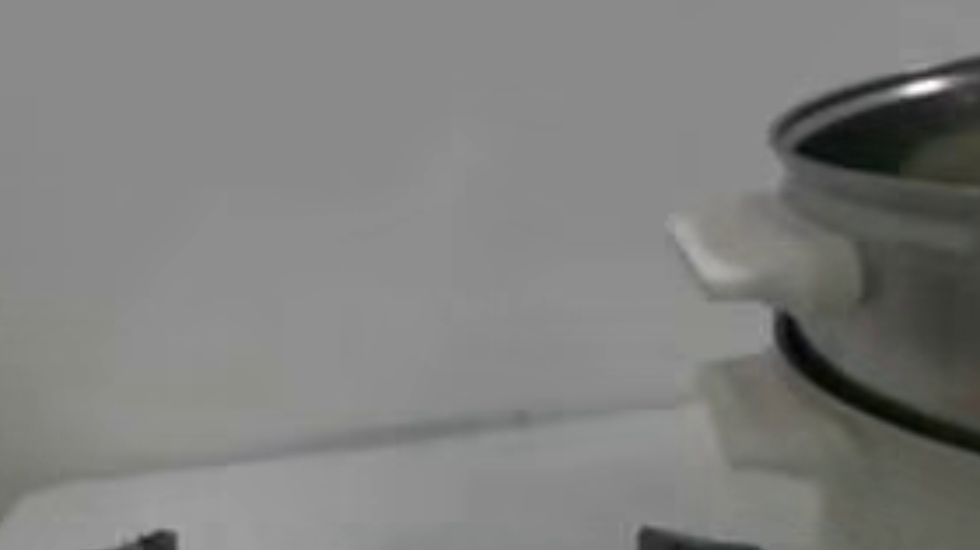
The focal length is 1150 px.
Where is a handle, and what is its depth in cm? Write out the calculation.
Location: (754, 250)
Endpoints: (680, 253), (855, 253)
Apparent size = 855 - 680 = 175 px
Real size: about 5.3 cm
Distance = focal length * real size / apparent size = 1150 * 5.3 / 175 = 34.8 cm
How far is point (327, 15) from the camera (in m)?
0.694
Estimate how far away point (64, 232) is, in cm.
74.0
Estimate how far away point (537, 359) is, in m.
0.744
